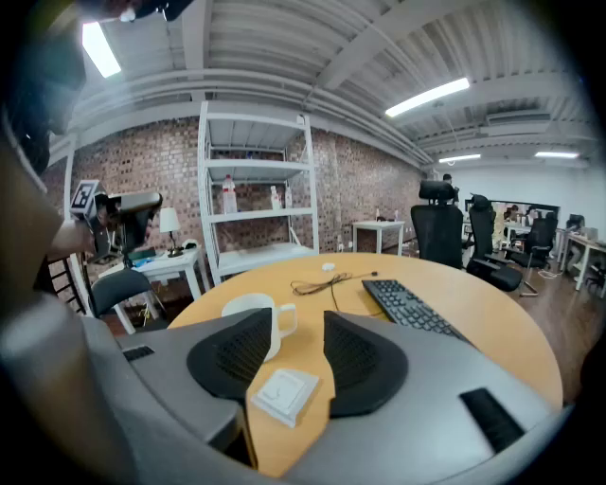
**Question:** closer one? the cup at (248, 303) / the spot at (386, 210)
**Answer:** It looks like the cup at (248, 303) is nearer.

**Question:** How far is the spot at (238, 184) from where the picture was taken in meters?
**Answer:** Somewhere near 1.54 metres.

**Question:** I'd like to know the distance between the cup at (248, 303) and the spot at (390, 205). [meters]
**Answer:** About 3.54 metres, straight-line.

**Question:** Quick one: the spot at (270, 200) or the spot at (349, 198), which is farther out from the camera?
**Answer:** The spot at (349, 198), it's more distant.

